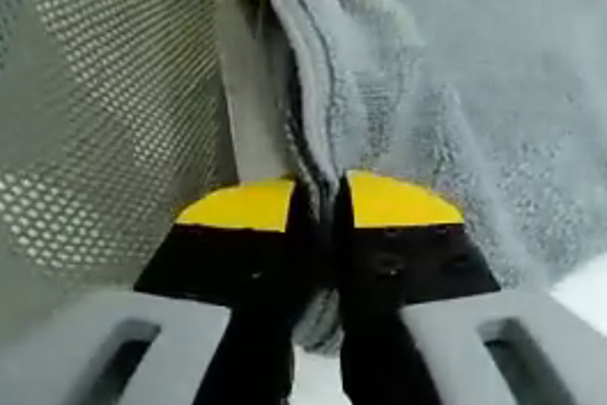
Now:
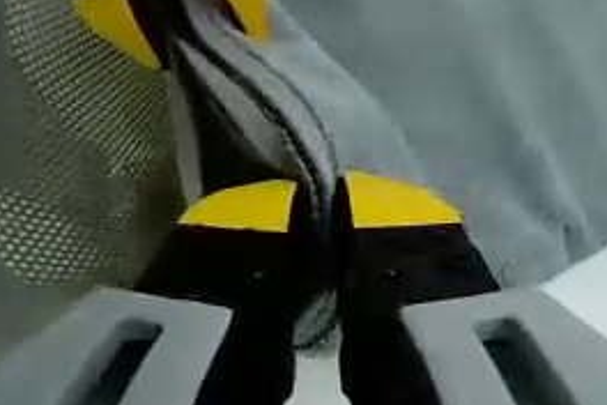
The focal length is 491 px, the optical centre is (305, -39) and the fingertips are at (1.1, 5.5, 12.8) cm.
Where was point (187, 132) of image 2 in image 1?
[251, 73]
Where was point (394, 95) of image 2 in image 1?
[460, 45]
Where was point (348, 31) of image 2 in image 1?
out of view
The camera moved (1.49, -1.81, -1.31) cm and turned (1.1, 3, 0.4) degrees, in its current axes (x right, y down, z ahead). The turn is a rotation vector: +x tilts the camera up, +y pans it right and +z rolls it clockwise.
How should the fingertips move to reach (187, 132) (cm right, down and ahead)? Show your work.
Match in image 1: (251, 73)
Lens distortion: too large to triangulate
Depth ~ 17.3 cm
Right of the camera ~ -4.5 cm
Down from the camera ~ 6.4 cm
Offset = (right, down, depth) - fingertips = (-4.5, 6.4, 17.3) - (1.1, 5.5, 12.8) = (-5.6, 0.9, 4.5) cm
Would the fingertips close on that exact spot? no
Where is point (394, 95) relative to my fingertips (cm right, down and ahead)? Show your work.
Match in image 1: (460, 45)
Lens distortion: too large to triangulate
Depth ~ 20.8 cm
Right of the camera ~ 3.9 cm
Down from the camera ~ 5.9 cm
Offset = (right, down, depth) - fingertips = (3.9, 5.9, 20.8) - (1.1, 5.5, 12.8) = (2.8, 0.4, 8.0) cm
Would the fingertips close on that exact spot? no
